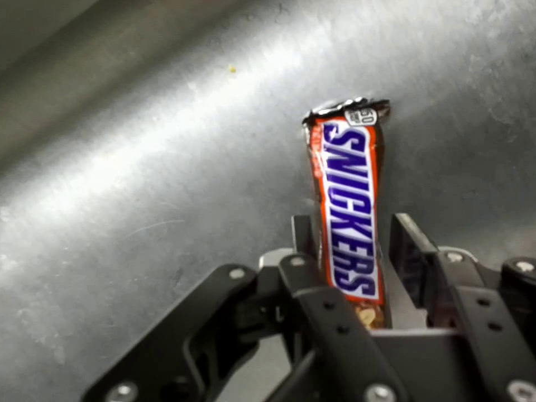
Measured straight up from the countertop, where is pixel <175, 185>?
0.000 m
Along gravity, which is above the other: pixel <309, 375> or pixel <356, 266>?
pixel <309, 375>
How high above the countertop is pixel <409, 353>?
0.107 m
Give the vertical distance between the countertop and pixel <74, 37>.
0.017 m
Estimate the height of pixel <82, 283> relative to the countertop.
0.000 m
